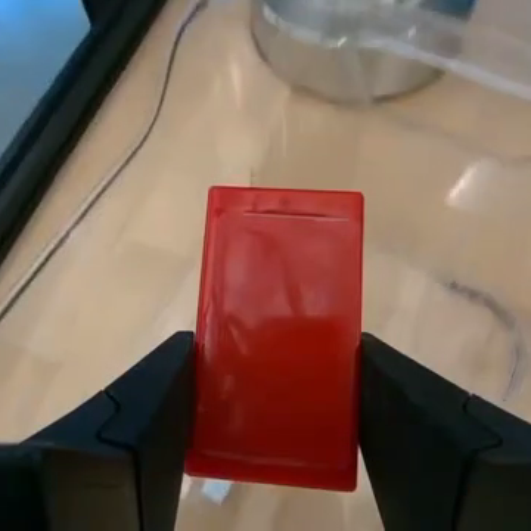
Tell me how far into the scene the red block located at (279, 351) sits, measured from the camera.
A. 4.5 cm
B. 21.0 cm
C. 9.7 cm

C. 9.7 cm

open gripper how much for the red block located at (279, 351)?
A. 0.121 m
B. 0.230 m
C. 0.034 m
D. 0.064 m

C. 0.034 m

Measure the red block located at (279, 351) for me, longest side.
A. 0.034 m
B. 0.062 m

B. 0.062 m

